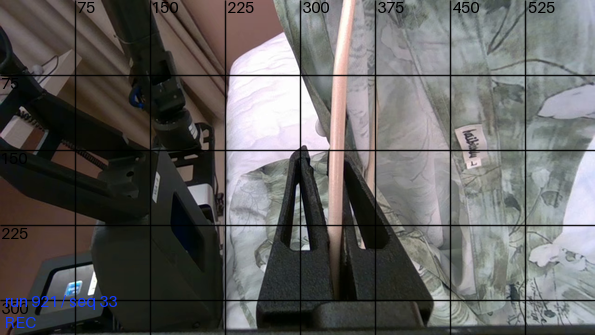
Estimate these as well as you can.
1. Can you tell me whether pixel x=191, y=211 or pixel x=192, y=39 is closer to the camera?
pixel x=191, y=211
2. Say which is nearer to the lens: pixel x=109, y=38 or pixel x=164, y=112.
pixel x=164, y=112
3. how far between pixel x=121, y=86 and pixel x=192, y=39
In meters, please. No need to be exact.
0.5 metres
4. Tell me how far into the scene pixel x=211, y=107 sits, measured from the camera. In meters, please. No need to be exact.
1.7 metres
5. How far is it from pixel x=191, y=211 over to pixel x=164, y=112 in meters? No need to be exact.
0.3 metres
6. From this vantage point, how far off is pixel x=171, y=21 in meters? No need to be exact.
1.4 metres
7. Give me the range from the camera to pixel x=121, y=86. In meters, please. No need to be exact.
1.7 metres
